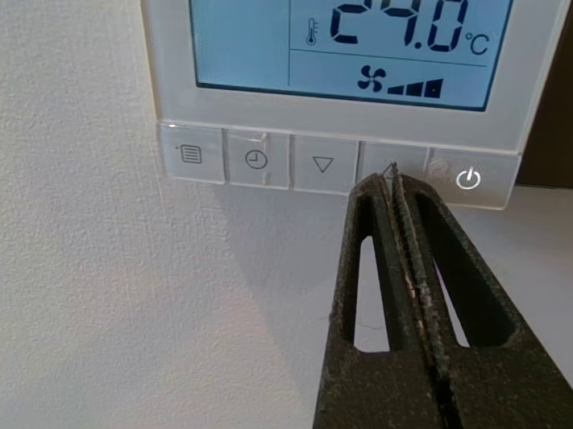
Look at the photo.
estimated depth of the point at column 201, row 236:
0.179 meters
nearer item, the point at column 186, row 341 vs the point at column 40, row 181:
the point at column 40, row 181
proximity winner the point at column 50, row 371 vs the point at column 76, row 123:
the point at column 76, row 123
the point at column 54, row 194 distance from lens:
0.177 meters
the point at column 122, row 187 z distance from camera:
0.170 meters
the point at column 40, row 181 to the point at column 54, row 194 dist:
0.006 meters
